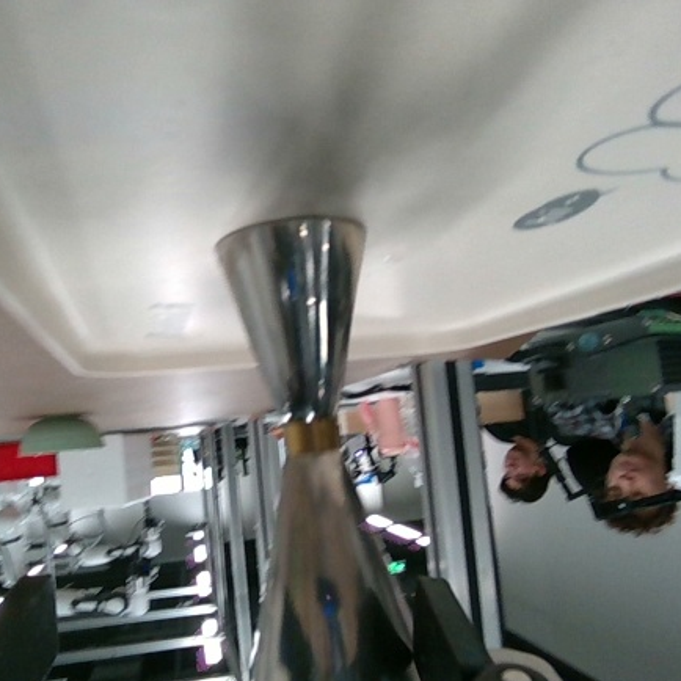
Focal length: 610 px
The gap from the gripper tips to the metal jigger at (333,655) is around 1.3 in.
